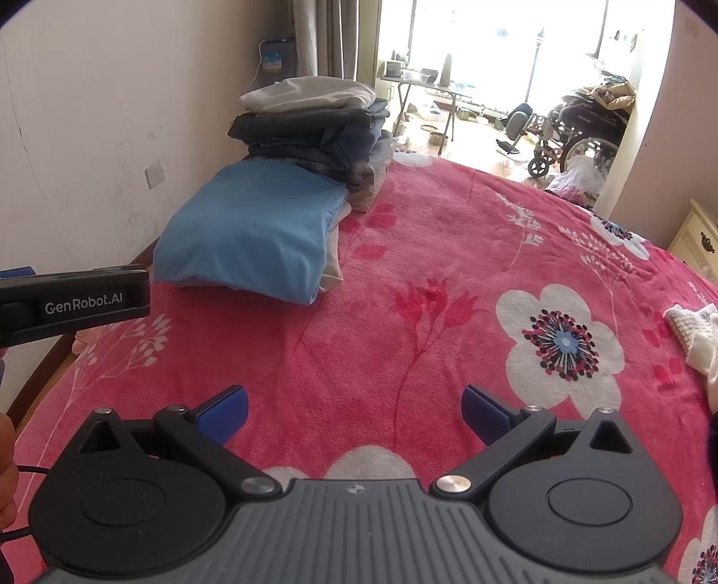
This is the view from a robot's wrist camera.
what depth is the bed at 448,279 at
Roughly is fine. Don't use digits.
forty-one centimetres
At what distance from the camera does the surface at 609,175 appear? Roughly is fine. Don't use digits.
one hundred thirty-eight centimetres
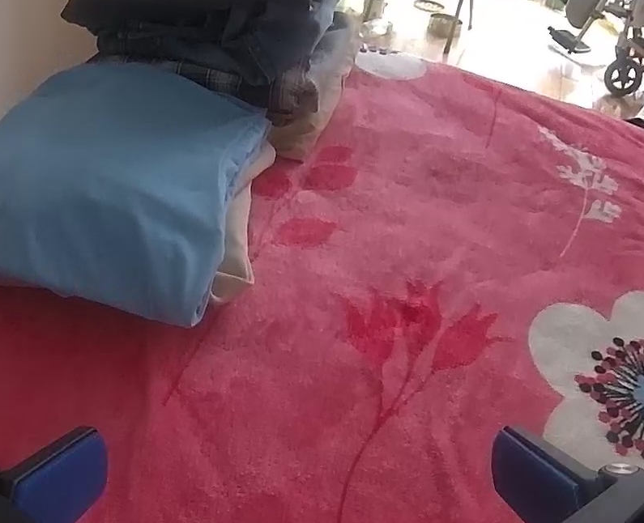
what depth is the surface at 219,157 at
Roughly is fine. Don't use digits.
thirty-nine centimetres
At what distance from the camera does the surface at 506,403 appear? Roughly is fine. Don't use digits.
thirty-four centimetres
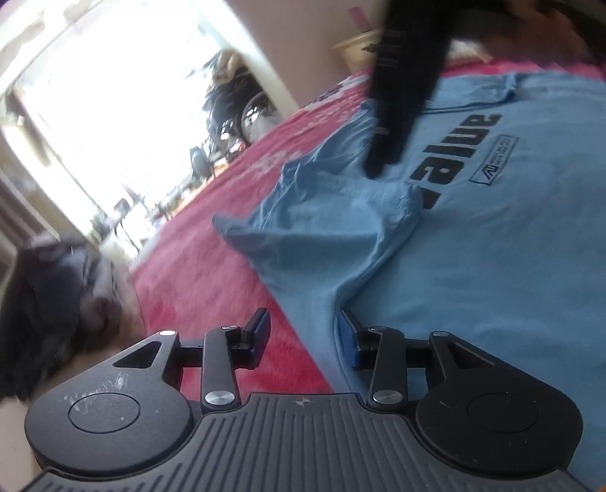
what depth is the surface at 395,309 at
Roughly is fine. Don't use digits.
sixteen centimetres
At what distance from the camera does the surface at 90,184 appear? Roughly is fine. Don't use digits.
one hundred eighty-eight centimetres
